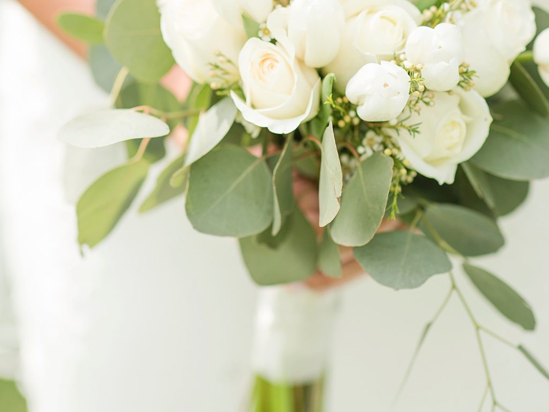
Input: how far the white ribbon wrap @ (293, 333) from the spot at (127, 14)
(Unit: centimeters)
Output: About 28.3 cm
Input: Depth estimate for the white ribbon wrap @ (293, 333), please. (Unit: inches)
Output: About 39.2 in
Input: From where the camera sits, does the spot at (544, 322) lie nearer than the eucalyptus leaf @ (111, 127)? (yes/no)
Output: No
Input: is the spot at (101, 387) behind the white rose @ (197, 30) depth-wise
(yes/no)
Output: Yes
